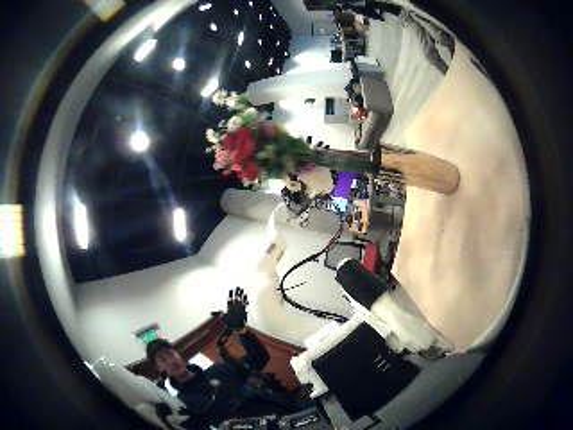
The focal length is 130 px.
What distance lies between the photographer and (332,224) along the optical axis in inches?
94.88

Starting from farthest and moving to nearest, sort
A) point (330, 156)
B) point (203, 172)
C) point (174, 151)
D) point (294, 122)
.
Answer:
point (294, 122) → point (203, 172) → point (174, 151) → point (330, 156)

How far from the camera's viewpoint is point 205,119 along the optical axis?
2.548 meters

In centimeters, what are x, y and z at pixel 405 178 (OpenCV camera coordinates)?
(32.4, -8.9, 27.4)

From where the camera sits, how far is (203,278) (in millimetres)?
2051

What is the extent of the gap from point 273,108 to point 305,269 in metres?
4.718

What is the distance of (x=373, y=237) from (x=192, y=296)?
2997 millimetres

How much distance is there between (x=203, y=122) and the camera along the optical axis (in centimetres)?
254.4

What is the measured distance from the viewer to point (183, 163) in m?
2.411

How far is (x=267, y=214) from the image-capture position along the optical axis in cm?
267.1

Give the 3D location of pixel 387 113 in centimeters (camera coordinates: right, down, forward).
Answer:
(177.8, -166.6, 159.0)

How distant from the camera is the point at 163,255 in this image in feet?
7.324

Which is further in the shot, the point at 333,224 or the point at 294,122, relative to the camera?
the point at 294,122

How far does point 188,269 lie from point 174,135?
8.959ft

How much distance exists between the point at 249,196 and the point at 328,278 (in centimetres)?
214.7

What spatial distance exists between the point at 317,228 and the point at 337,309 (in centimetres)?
142.2

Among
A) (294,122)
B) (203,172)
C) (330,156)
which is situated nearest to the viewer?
(330,156)

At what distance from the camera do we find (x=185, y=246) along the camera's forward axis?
2732mm

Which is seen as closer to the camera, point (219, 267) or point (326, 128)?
point (219, 267)

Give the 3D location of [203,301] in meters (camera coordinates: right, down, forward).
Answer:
(-1.169, 1.321, 1.575)

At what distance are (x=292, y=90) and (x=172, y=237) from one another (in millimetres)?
4679

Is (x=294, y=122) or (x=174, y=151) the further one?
(x=294, y=122)

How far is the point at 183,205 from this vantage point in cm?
259.8
